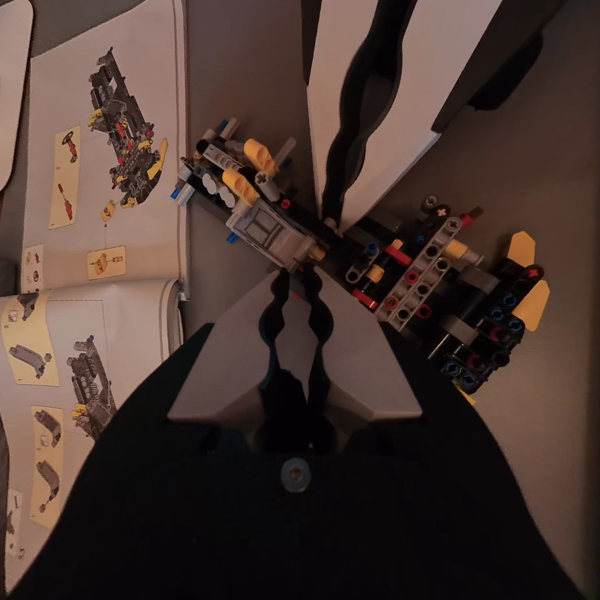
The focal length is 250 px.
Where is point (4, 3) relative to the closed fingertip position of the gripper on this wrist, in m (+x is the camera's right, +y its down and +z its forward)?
(-0.341, -0.328, 0.138)

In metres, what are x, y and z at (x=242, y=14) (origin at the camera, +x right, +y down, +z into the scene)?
(-0.045, -0.225, 0.198)

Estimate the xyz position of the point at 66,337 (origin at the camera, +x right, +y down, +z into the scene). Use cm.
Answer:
(-18.9, 3.0, 20.4)

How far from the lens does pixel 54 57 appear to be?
0.844 feet

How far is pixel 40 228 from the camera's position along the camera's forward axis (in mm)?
243

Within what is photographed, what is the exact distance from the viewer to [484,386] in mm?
136

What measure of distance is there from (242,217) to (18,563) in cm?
36.0

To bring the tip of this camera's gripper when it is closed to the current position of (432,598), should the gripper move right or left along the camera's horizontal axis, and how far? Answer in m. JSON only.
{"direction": "right", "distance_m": 0.019}

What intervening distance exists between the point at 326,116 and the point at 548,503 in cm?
21.6

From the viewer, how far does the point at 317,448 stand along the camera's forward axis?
157 millimetres

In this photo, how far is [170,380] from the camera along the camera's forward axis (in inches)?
2.88

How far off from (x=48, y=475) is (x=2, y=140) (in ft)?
1.126

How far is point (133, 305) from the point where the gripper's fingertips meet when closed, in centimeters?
12.9

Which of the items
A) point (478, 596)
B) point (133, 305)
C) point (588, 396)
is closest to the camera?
point (478, 596)

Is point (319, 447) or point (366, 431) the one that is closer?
point (366, 431)

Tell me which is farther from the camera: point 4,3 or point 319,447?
point 4,3

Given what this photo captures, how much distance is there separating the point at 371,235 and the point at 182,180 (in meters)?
0.142

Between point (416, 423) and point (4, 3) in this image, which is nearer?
point (416, 423)

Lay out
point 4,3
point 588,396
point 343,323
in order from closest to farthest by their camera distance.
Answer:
point 343,323 < point 588,396 < point 4,3

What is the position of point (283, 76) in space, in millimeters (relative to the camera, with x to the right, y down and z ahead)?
(-12, -163, 184)

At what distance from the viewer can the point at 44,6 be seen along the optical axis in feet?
0.893

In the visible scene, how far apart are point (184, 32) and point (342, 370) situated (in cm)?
30.1

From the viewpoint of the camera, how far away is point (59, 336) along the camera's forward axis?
20.4cm

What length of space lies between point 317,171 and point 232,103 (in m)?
0.122

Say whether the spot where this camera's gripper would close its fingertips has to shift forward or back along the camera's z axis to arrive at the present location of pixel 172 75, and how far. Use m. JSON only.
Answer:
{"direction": "forward", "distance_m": 0.059}

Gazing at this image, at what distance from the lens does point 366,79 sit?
0.114m

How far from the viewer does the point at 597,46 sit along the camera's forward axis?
0.434 ft
